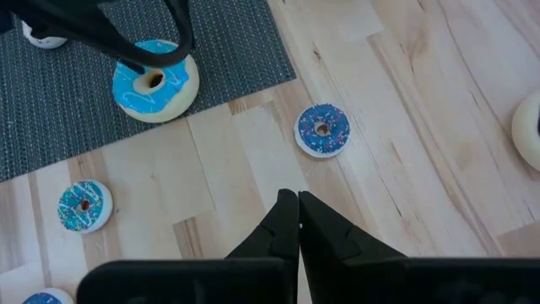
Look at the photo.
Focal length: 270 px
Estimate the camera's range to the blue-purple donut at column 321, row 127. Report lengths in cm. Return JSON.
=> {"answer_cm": 24.6}
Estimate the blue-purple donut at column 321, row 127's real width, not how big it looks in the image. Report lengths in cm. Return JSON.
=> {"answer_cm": 4.8}
